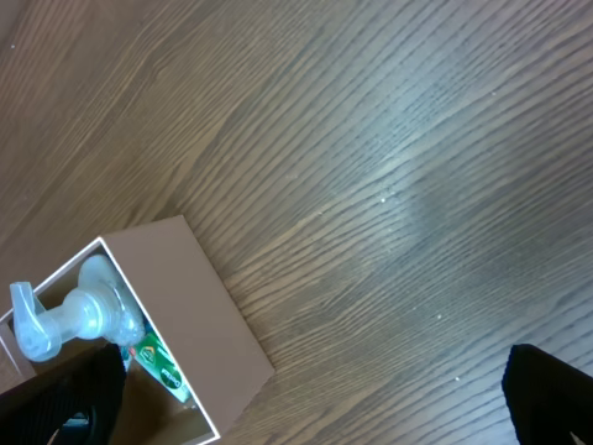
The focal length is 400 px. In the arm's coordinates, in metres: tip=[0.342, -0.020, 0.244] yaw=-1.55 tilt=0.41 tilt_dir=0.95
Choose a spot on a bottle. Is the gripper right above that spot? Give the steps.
Bottle: at (98, 313)
Where the gripper would land: (410, 208)
Gap right in the picture ≈ -0.221 m
Gap up in the picture ≈ -0.076 m
Picture right, in the arm's axes = (cos(yaw), sin(yaw)) = (cos(-1.55), sin(-1.55)) = (0.021, -1.000)
Picture up, in the arm's axes = (-sin(yaw), cos(yaw)) = (1.000, 0.021)
Move = gap right × picture right + gap up × picture up = -0.221 × (0.021, -1.000) + (-0.076) × (1.000, 0.021) = (-0.081, 0.219) m
New position = tip + move = (0.342, -0.020) + (-0.081, 0.219) = (0.261, 0.199) m
Distance to move = √((-0.081)² + 0.219²) = 0.233 m
Lined up (within 0.02 m)? 0.233 ≥ 0.02, so no
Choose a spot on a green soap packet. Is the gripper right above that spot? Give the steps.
Green soap packet: at (147, 352)
Where the gripper would land: (410, 208)
Gap right in the picture ≈ -0.266 m
Gap up in the picture ≈ -0.170 m
Picture right, in the arm's axes = (cos(yaw), sin(yaw)) = (cos(-1.55), sin(-1.55)) = (0.021, -1.000)
Picture up, in the arm's axes = (-sin(yaw), cos(yaw)) = (1.000, 0.021)
Move = gap right × picture right + gap up × picture up = -0.266 × (0.021, -1.000) + (-0.170) × (1.000, 0.021) = (-0.176, 0.262) m
New position = tip + move = (0.342, -0.020) + (-0.176, 0.262) = (0.166, 0.242) m
Distance to move = √((-0.176)² + 0.262²) = 0.316 m
Lined up (within 0.02 m)? 0.316 ≥ 0.02, so no
